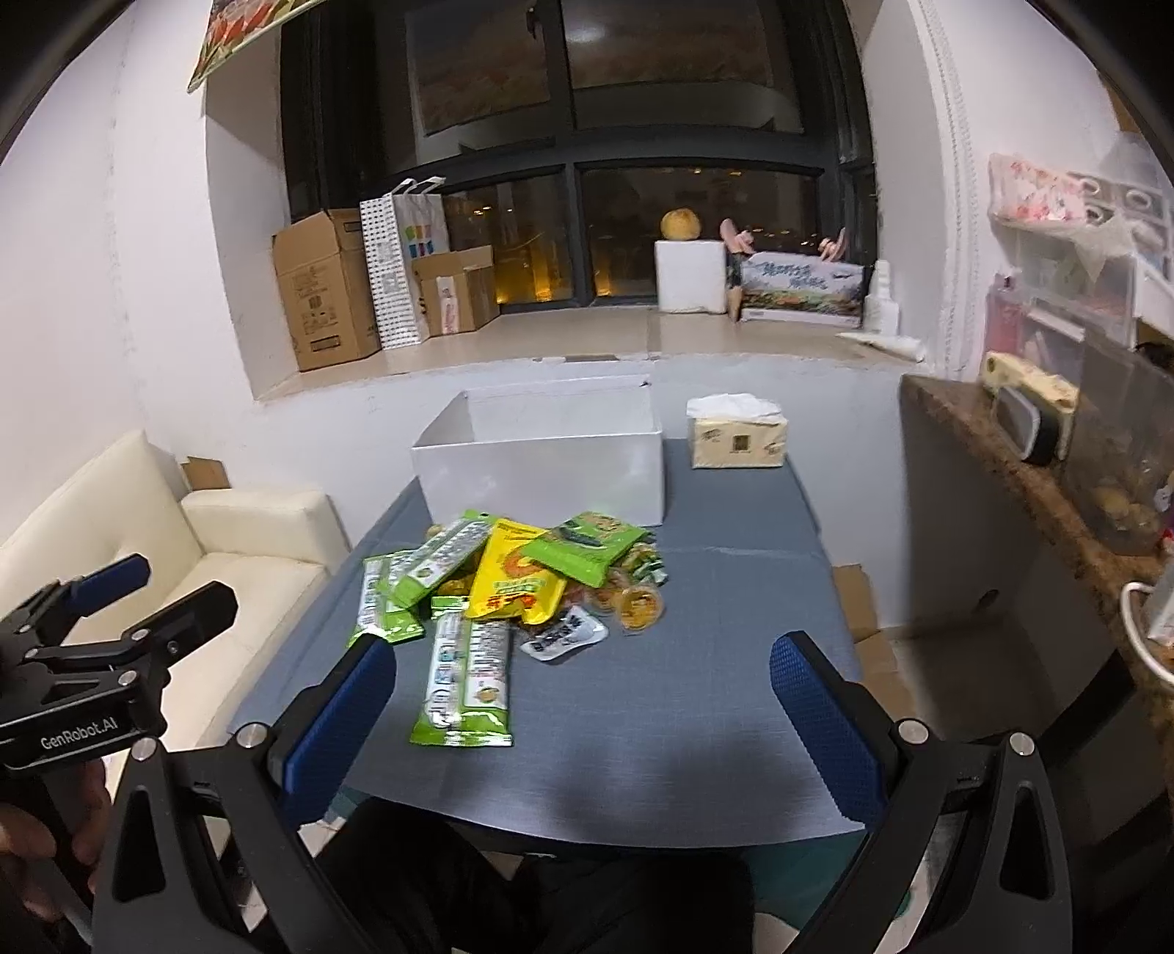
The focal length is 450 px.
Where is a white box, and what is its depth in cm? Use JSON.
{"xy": [544, 452], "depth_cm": 48.2}
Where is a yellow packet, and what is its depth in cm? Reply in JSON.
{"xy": [511, 584], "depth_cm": 39.8}
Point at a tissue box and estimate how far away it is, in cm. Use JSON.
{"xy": [719, 442], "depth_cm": 59.4}
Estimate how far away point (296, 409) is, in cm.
84.9
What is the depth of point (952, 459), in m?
0.68
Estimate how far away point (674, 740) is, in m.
0.30
